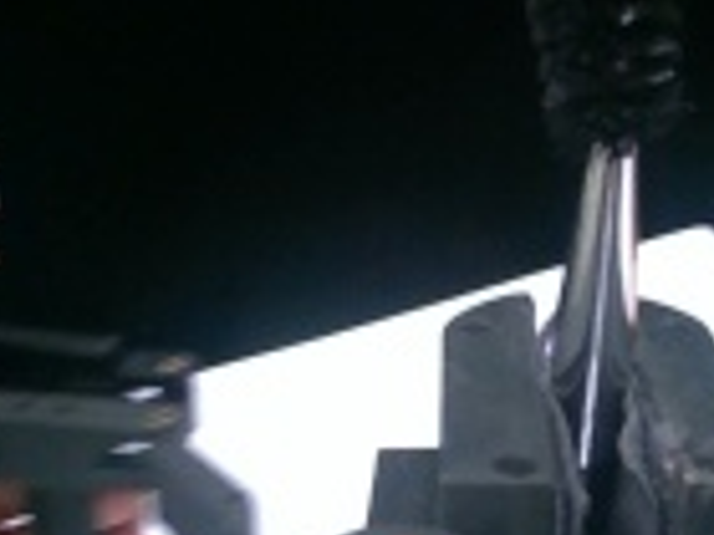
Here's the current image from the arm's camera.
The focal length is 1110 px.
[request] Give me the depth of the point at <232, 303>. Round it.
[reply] That's 120 centimetres.
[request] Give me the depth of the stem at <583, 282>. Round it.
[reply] That's 9 centimetres.
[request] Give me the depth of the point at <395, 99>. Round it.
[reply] That's 118 centimetres.
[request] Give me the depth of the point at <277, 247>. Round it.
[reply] That's 119 centimetres.
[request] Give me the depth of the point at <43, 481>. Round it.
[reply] That's 26 centimetres.
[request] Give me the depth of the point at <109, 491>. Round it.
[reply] That's 26 centimetres.
